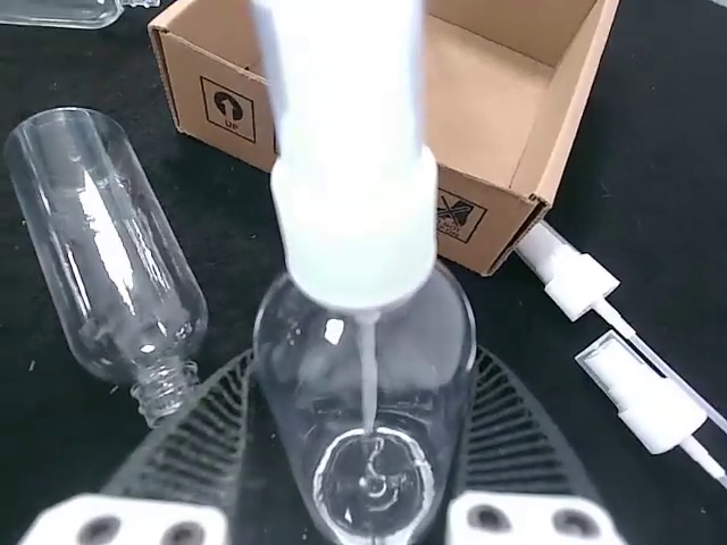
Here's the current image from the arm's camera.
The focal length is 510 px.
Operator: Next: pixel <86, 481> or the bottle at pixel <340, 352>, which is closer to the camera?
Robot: bottle at pixel <340, 352>
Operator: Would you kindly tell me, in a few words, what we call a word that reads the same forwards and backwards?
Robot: It's called a palindrome.
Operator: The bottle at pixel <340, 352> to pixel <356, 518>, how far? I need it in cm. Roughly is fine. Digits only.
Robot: 4
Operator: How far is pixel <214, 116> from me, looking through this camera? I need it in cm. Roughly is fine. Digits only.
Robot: 21
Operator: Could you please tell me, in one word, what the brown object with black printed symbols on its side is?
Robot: Box
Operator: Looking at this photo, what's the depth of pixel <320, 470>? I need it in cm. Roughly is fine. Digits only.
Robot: 11
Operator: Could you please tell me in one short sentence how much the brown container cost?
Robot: I'm afraid I can't tell its price from the photo.
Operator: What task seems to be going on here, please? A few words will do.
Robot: Assembling spray bottles
